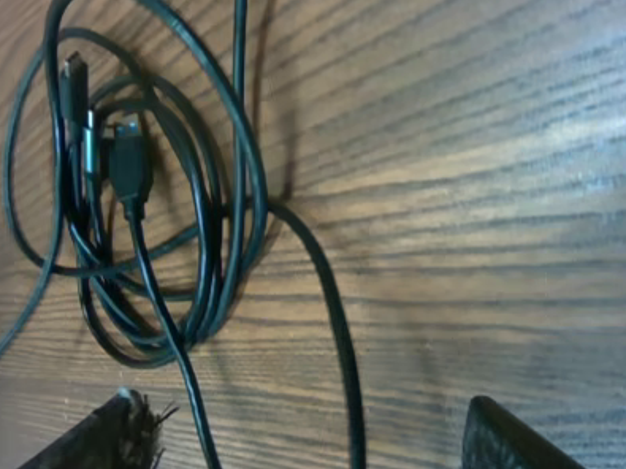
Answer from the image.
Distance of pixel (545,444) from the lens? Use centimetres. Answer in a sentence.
Relative to the camera, pixel (545,444) sits at a depth of 7.3 cm.

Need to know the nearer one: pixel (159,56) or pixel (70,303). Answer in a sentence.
In the comparison between pixel (159,56) and pixel (70,303), the closer to the camera is pixel (159,56).

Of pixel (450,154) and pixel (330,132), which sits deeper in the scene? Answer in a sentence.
Comparing how far pixel (450,154) and pixel (330,132) are from the camera, the farther is pixel (330,132).

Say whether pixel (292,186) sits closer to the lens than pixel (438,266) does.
no

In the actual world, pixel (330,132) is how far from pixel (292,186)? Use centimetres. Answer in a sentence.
Measured point to point, pixel (330,132) and pixel (292,186) are 2.4 cm apart.

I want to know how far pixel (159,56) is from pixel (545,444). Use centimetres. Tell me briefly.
Straight-line distance, pixel (159,56) to pixel (545,444): 19.9 cm.

